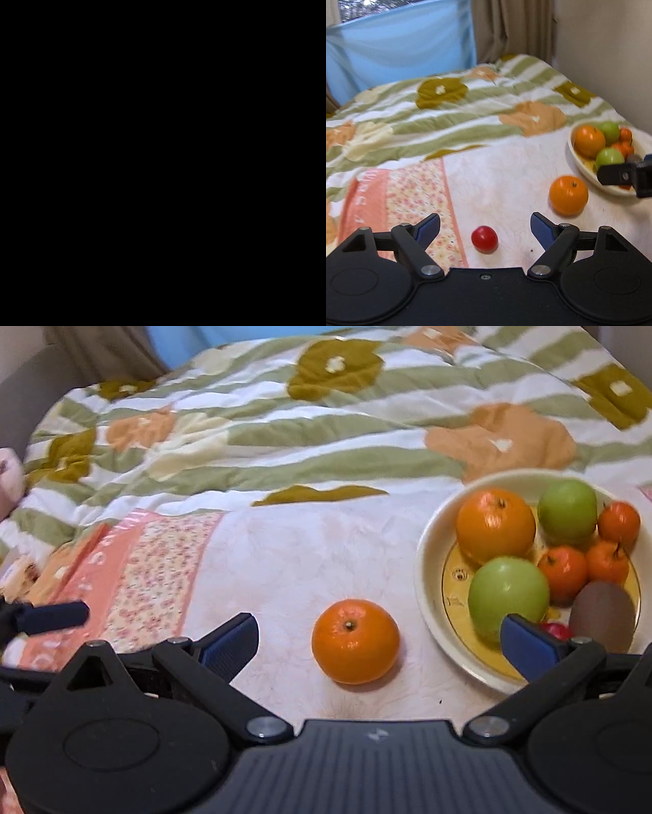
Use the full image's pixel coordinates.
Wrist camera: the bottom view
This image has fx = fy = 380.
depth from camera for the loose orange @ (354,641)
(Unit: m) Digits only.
0.225
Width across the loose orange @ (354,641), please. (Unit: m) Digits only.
0.057
